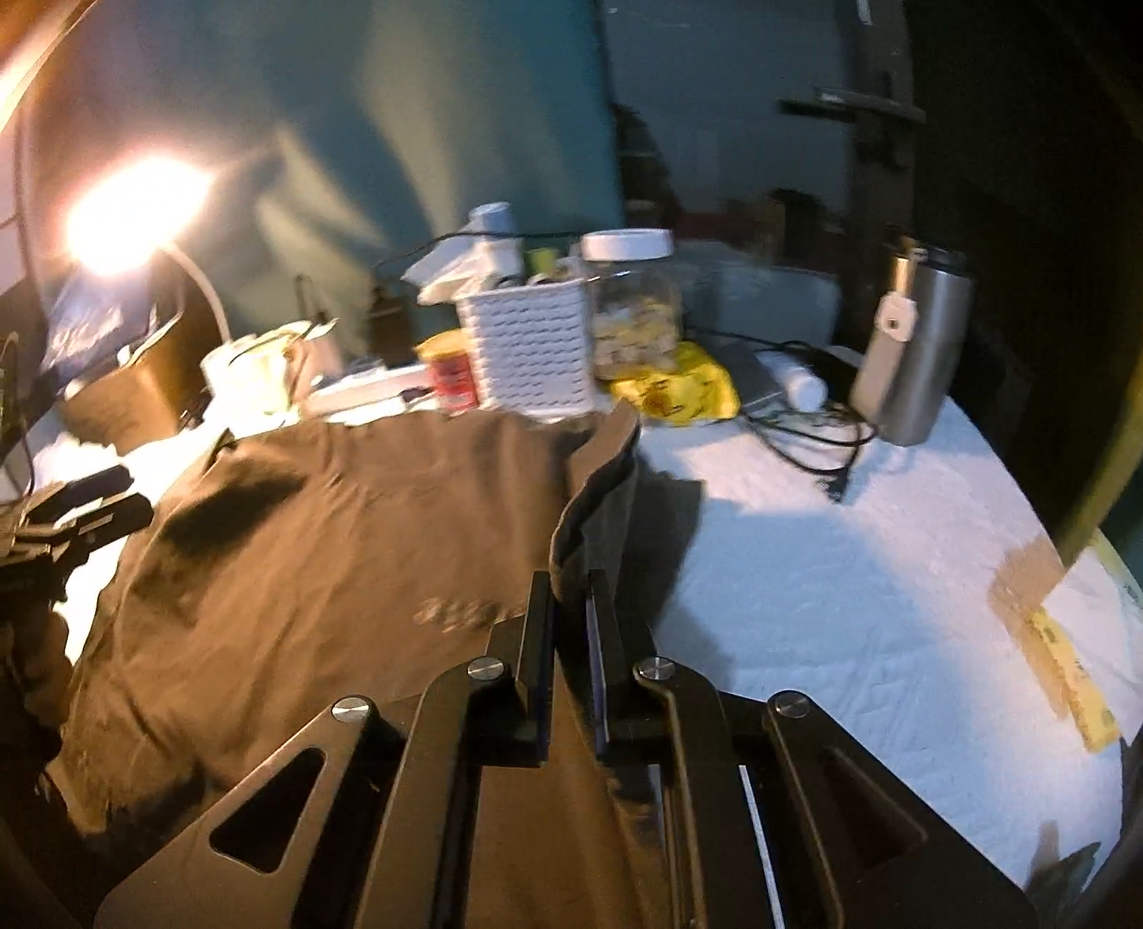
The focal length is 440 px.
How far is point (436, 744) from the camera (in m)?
0.055
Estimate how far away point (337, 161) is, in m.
0.295
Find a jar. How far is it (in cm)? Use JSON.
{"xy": [633, 291], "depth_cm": 30.7}
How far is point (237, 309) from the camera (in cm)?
43.8
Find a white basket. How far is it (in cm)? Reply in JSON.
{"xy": [529, 349], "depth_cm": 33.6}
